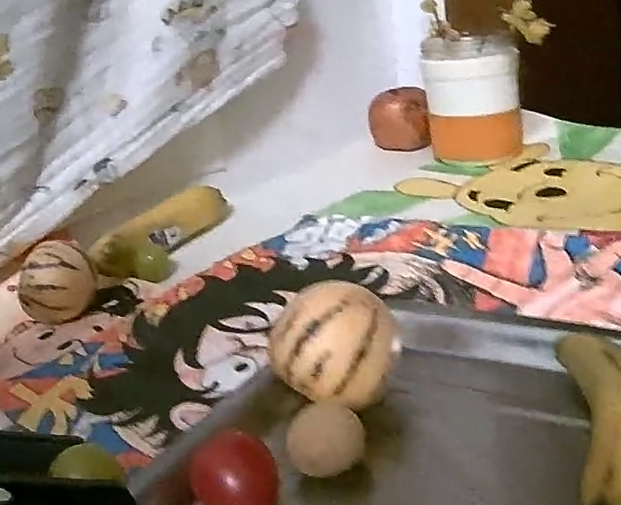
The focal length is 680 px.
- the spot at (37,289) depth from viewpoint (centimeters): 39.5
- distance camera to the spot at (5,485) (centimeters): 16.5
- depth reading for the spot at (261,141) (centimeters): 61.0
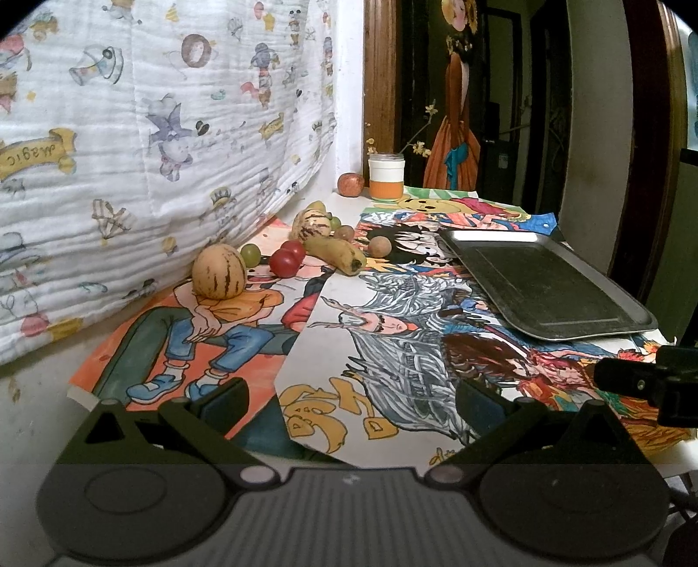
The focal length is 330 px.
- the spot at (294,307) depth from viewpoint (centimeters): 28.7
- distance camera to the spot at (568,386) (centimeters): 19.5
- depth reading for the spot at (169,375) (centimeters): 19.3
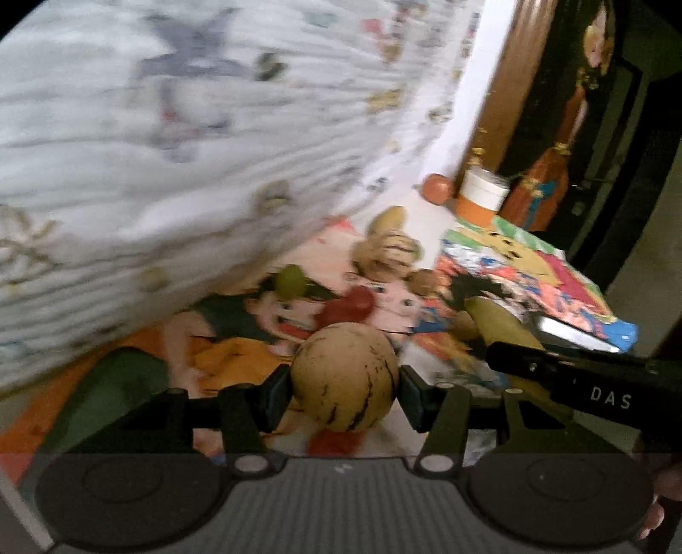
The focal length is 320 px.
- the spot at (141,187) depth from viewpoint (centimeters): 9.8
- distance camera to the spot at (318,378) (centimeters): 13.0
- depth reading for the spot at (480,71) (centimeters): 48.8
